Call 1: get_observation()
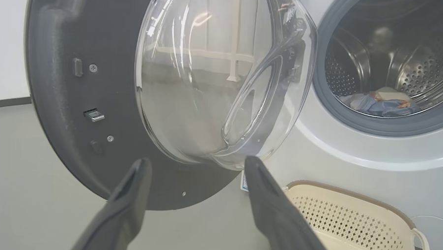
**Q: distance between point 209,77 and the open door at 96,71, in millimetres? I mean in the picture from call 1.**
~124 mm.

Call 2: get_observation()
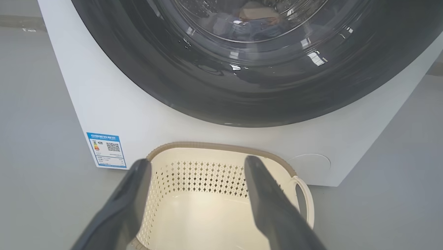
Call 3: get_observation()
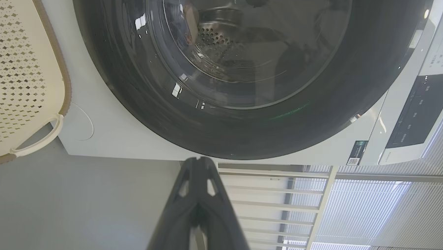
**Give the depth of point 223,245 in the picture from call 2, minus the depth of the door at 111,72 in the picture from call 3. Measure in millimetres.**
101 mm.

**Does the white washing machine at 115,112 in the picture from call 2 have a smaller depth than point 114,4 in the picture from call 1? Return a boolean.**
False

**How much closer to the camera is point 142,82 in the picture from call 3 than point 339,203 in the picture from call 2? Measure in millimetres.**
180 mm.

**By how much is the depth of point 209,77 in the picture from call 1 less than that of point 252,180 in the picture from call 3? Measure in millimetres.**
1143 mm.

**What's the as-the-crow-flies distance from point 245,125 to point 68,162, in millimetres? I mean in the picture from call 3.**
~468 mm.

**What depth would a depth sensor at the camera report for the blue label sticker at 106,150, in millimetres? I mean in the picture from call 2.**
~499 mm.

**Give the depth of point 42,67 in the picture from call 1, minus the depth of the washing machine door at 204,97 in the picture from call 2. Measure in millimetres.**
-169 mm.

